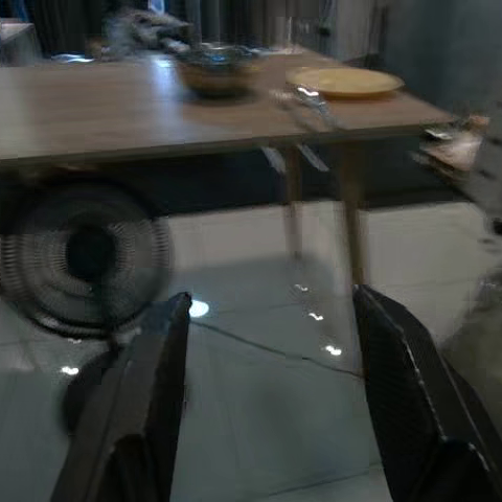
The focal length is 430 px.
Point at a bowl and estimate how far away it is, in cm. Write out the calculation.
Location: (212, 70)
Edge pixels: (179, 70), (254, 70)
Size in pixels = 254 − 179 = 75 px
True size ≈ 13.9 cm
Depth = focal length × true size ÷ size in pixels = 430 × 13.9 ÷ 75 = 79.7 cm
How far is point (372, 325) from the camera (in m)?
0.095
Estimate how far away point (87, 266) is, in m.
0.833
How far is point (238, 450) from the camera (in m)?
0.939
